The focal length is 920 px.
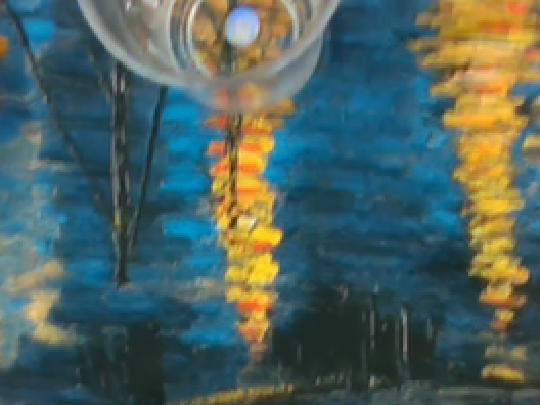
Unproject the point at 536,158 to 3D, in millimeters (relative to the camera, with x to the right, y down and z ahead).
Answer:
(118, -19, 417)

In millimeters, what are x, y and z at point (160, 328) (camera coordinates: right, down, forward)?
(-51, 58, 422)

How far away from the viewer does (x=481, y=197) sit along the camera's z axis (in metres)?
0.42

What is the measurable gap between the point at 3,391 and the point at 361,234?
7.17 inches

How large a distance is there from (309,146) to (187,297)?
0.292 ft

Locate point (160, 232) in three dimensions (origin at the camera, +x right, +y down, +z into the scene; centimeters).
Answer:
(-5.0, 1.4, 42.4)

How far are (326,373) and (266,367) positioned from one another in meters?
0.03

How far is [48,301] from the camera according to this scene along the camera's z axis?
425 mm

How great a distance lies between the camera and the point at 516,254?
0.41 metres

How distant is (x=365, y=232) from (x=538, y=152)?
84 mm

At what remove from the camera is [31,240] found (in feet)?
1.40

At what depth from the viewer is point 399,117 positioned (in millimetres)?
421

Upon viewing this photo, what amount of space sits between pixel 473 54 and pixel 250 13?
0.10 m

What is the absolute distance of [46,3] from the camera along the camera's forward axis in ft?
1.41

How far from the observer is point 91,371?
423 millimetres

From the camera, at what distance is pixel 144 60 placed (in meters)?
0.33

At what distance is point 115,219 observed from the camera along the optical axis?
42.5cm

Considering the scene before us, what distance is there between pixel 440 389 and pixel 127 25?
20.9 centimetres
